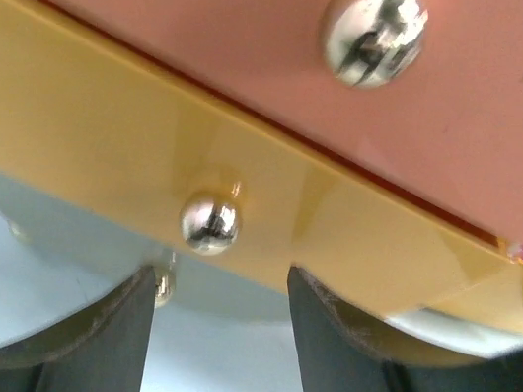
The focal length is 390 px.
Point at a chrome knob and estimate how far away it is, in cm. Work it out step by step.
Pixel: (372, 39)
Edge pixels: (324, 33), (421, 39)
Span in pixels = √((421 − 324)² + (39 − 33)²) = 97 px
Real span ≈ 2.2 cm
Distance = focal length × real span / span in pixels = 390 × 2.2 / 97 = 8.8 cm
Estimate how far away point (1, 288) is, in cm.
21.0
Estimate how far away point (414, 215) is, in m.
0.13
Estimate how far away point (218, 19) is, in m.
0.10
